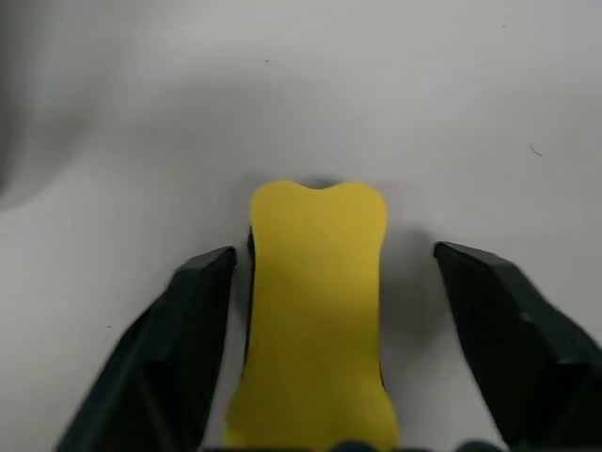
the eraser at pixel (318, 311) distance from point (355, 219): 2.5 cm
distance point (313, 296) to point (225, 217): 3.9 cm
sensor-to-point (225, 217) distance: 10.9 cm
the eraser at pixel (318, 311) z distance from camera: 8.6 cm
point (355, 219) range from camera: 9.5 cm
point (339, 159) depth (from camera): 11.4 cm
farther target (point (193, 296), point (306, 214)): point (306, 214)
